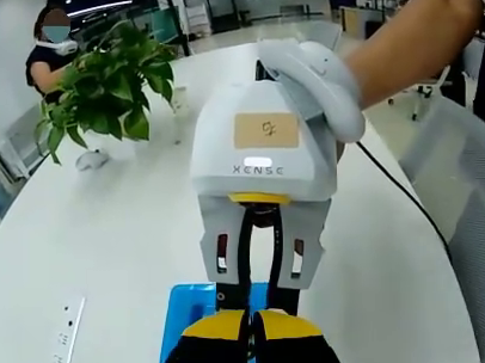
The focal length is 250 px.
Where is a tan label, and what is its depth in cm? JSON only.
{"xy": [264, 129], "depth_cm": 9.8}
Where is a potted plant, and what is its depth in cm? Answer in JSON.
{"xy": [103, 100], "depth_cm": 45.2}
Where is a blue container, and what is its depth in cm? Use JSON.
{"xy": [192, 300], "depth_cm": 29.3}
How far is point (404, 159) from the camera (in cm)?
42.2
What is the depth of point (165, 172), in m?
0.538
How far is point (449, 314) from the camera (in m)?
0.222
